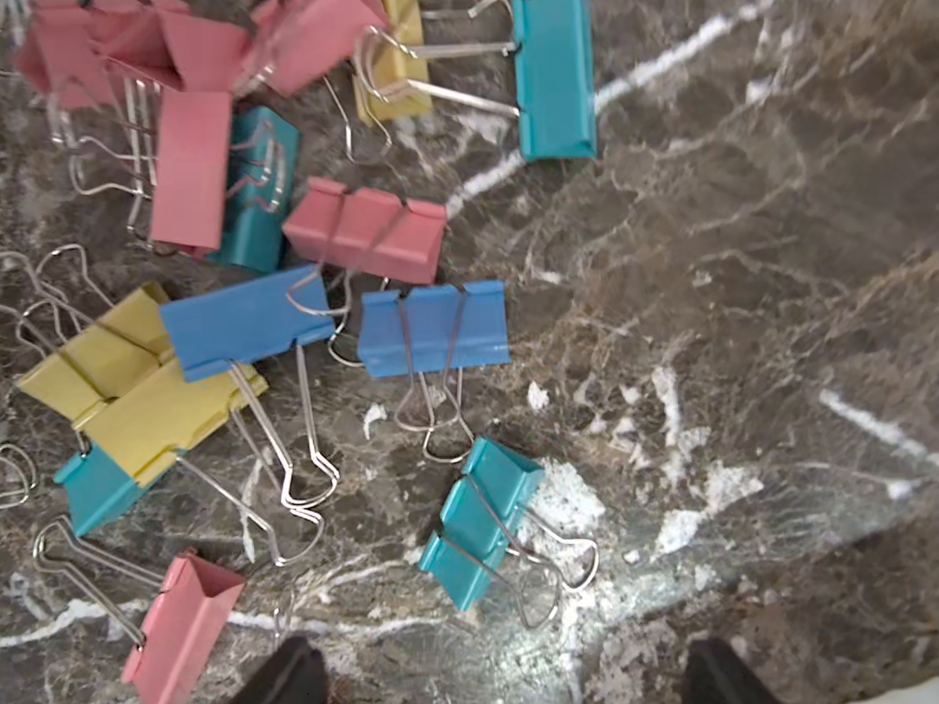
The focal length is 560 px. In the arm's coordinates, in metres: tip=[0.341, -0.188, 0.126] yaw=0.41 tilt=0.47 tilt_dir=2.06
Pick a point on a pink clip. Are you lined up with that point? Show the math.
Pink clip: at (183, 636)
Going straight down, the gripper lands at: (514, 510)
Offset right in the image: about -0.117 m
Offset up in the image: about -0.044 m
Image right, in the arm's axes = (cos(yaw), sin(yaw)) = (cos(0.41), sin(0.41)) = (0.917, 0.399)
Image up, in the arm's axes = (-sin(yaw), cos(yaw)) = (-0.399, 0.917)
Move = offset right * image right + offset up * image up = -0.117 * (0.917, 0.399) + (-0.044) * (-0.399, 0.917) = (-0.090, -0.087) m
New position = tip + move = (0.341, -0.188) + (-0.090, -0.087) = (0.251, -0.275) m
Distance to move = sqrt((-0.090)^2 + (-0.087)^2) = 0.125 m
Lined up (within 0.02 m)? 0.125 >= 0.02, so no
